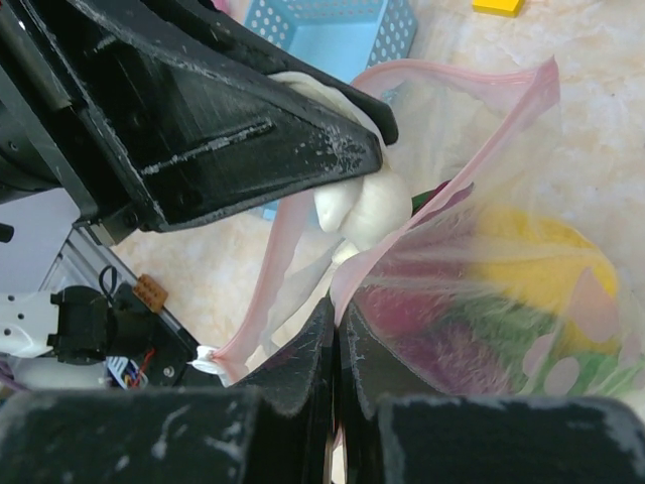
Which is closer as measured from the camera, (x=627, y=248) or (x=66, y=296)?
(x=627, y=248)

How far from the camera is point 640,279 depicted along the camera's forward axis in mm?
337

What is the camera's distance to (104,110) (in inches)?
5.53

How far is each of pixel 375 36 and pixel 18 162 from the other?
35.7 centimetres

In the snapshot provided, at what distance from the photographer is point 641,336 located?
0.325m

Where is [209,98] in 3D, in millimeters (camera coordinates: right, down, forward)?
(-35, -45, 139)

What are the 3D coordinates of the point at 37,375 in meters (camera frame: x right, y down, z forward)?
(-0.440, 0.207, 0.696)

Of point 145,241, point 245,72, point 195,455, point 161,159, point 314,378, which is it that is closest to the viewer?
point 195,455

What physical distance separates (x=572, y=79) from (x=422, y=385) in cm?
43.3

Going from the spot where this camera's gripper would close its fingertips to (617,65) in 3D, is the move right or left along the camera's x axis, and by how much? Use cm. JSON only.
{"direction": "right", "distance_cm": 26.7}

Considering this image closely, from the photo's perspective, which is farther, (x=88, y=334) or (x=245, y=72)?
(x=88, y=334)

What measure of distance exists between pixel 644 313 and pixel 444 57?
0.328m

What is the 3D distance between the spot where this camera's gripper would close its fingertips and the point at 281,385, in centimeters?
7.2

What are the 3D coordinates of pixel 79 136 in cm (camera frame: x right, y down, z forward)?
(-8.2, -3.6, 15.2)

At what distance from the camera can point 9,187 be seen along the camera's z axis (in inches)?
7.73

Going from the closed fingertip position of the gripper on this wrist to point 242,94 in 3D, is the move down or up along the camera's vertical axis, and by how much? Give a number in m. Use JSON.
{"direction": "up", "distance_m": 0.066}

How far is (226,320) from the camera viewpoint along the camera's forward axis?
0.568 metres

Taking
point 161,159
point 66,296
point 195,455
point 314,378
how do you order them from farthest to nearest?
point 66,296, point 161,159, point 314,378, point 195,455

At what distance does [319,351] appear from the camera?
0.318 feet

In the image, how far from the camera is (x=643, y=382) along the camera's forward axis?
12.55 inches

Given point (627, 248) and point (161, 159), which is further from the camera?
point (627, 248)

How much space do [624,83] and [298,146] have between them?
15.19 inches

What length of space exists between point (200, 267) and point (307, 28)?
1.197 feet

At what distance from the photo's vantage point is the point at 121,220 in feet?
0.518

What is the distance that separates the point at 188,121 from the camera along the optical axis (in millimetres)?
146

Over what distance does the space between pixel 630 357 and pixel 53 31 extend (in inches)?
15.47

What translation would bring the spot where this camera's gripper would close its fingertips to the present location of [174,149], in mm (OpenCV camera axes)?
(-56, -53, 5)
